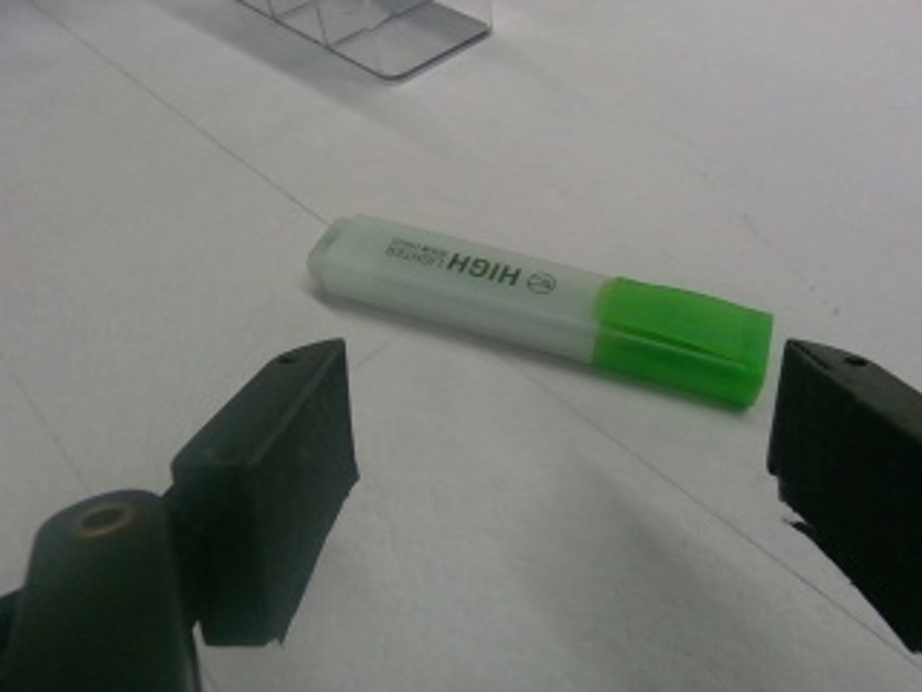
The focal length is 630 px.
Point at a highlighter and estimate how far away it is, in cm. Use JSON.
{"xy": [531, 301], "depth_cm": 15.4}
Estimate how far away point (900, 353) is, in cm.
15.6
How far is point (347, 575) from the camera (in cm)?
12.8
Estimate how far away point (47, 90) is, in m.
0.26
